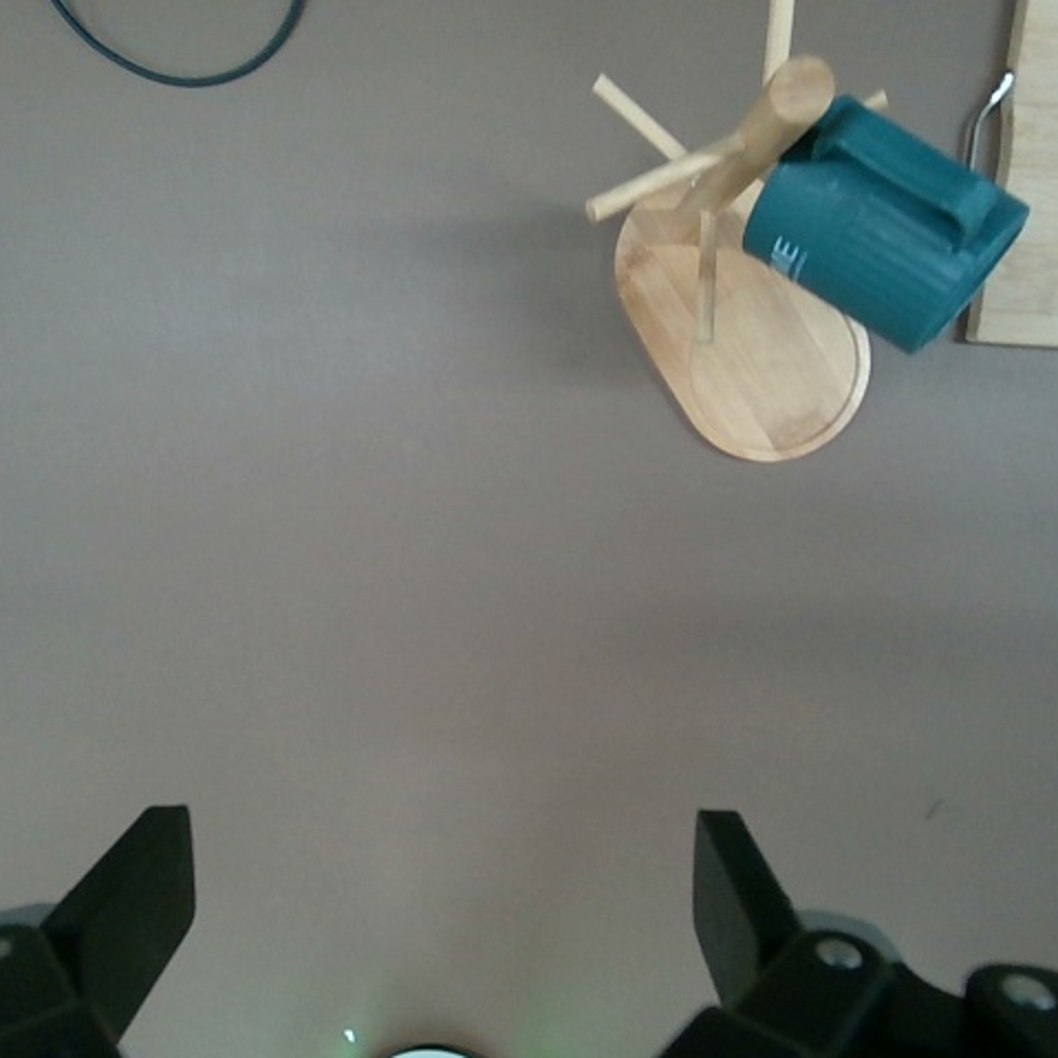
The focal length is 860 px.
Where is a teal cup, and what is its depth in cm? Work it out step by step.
Position in the image: (869, 219)
Edges: (780, 162), (979, 285)
Size in pixels = sqrt((979 - 780)^2 + (285 - 162)^2) = 234 px
Actual size ≈ 10.0 cm
Depth = focal length * actual size / size in pixels = 860 * 10.0 / 234 = 36.8 cm
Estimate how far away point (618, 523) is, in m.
0.64
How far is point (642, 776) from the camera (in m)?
0.68
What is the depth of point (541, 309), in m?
0.62
